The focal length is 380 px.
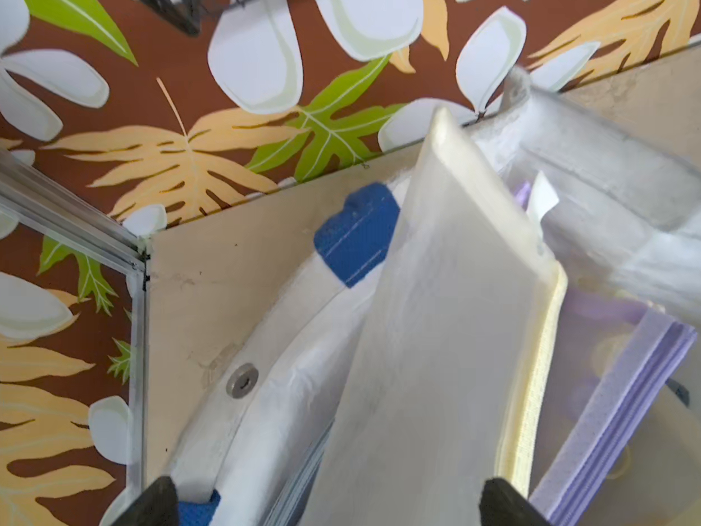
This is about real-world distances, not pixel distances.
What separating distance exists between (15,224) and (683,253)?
52.3 cm

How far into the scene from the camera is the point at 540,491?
14.5 centimetres

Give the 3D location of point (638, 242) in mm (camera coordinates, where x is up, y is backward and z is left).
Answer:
(7, -158, -114)

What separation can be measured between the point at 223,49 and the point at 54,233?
0.916ft

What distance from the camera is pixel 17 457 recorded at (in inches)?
12.20

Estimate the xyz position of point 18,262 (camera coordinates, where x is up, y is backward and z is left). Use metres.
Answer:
(0.001, -0.365, 0.338)

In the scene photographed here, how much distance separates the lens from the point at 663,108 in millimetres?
391

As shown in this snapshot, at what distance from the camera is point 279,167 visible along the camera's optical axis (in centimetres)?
45.4

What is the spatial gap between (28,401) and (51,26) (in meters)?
0.303

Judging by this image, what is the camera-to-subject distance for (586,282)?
18.5cm

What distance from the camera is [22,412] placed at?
0.325 meters

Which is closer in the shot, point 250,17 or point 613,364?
point 613,364

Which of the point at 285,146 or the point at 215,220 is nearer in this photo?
the point at 285,146

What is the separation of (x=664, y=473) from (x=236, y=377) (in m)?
0.175

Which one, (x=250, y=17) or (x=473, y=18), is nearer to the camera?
(x=250, y=17)

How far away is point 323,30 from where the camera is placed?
327 mm

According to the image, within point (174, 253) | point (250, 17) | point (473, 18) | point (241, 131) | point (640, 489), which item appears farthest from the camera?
point (174, 253)

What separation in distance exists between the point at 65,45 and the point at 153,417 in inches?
13.53

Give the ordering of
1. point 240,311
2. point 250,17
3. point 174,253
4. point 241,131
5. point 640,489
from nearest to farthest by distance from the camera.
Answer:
point 640,489, point 250,17, point 241,131, point 240,311, point 174,253

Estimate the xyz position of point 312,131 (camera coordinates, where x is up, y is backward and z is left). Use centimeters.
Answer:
(13.2, -41.8, 4.3)

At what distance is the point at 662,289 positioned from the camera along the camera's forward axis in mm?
175

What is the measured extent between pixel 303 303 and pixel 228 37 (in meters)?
0.253

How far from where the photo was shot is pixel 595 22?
1.252 ft
